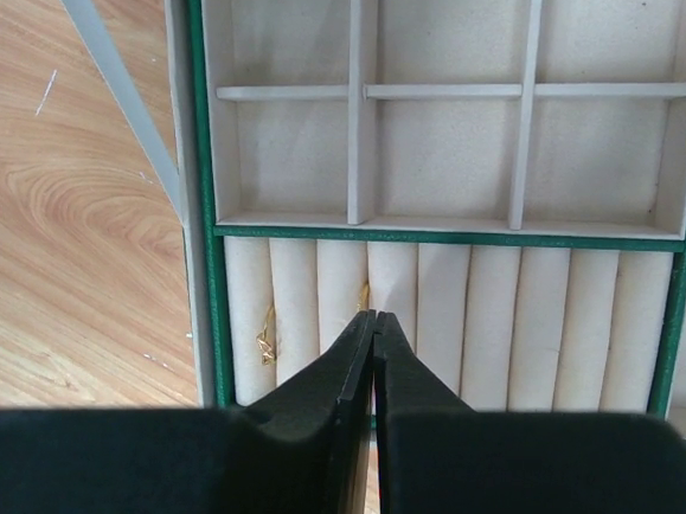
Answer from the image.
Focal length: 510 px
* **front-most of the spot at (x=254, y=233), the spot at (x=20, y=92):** spot at (x=254, y=233)
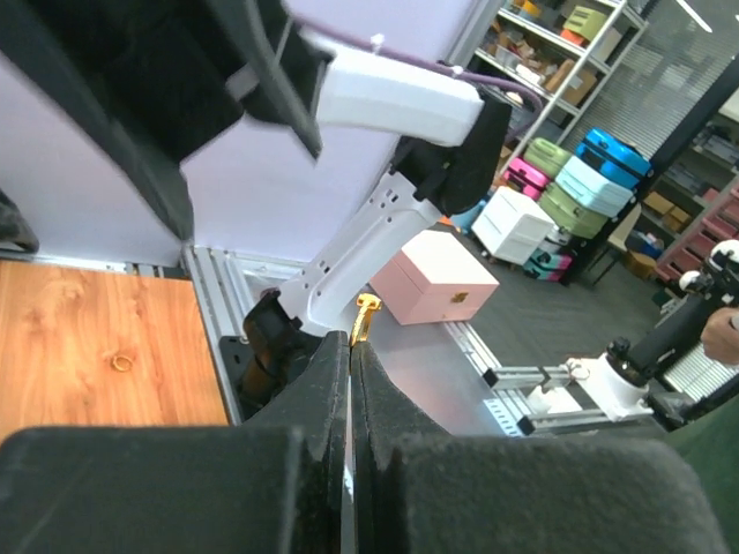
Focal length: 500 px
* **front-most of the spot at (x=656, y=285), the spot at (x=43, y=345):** spot at (x=43, y=345)
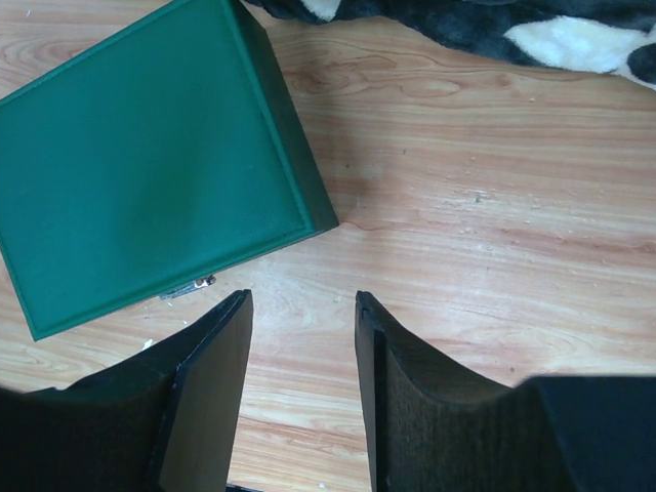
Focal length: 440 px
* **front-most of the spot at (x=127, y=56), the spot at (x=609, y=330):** spot at (x=127, y=56)
